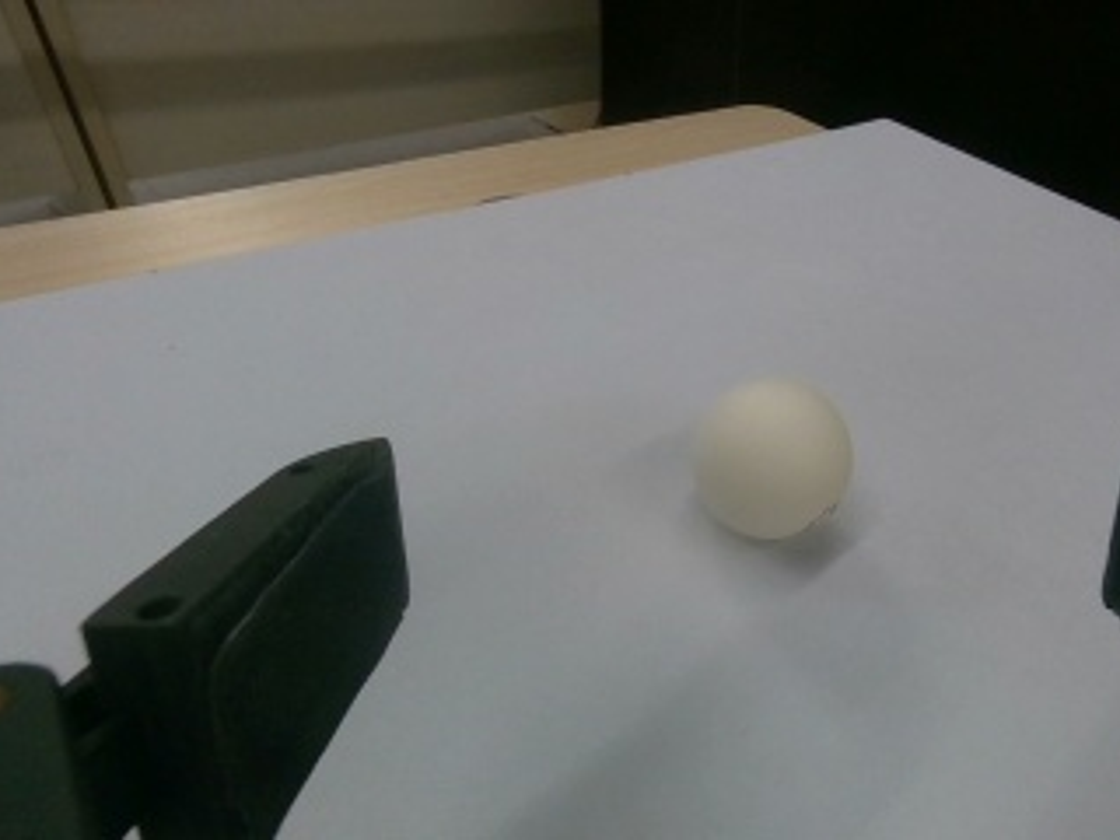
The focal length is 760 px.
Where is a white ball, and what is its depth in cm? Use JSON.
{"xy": [771, 435], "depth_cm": 17.3}
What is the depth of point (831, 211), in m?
0.348
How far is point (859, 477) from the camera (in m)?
0.216
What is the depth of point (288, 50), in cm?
119.0
